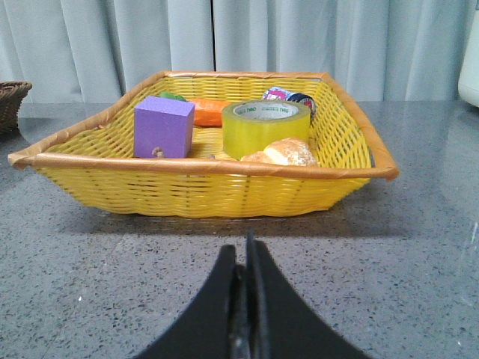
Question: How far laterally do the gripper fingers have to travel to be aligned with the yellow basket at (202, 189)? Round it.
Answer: The lateral move that lines the hand up with the yellow basket at (202, 189) is 3 centimetres to the left.

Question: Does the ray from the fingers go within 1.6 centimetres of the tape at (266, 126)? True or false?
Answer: False.

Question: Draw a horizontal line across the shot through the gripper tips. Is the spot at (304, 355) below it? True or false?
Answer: True.

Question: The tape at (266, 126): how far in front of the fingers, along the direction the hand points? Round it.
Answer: The tape at (266, 126) lies ahead of the gripper tips, along the gripper axis, by 30 centimetres.

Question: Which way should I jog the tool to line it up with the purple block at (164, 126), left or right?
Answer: Relative to my fingers, the purple block at (164, 126) is on my left.

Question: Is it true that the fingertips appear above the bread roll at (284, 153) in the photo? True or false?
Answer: False.

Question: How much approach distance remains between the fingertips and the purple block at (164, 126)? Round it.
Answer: The fingertips would draw level with the purple block at (164, 126) after a forward move of 31 centimetres.

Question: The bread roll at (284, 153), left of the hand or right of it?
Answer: Relative to the gripper, the bread roll at (284, 153) is on the right.

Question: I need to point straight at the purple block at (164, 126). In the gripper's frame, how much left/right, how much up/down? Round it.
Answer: The in-plane displacement from the gripper axis to the purple block at (164, 126) amounts to 9 centimetres to the left and 3 centimetres down.

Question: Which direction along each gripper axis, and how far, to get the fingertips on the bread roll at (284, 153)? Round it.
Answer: In the end effector's own frame, reaching the bread roll at (284, 153) takes a move of 4 centimetres to the right, 3 centimetres down and 20 centimetres forward.

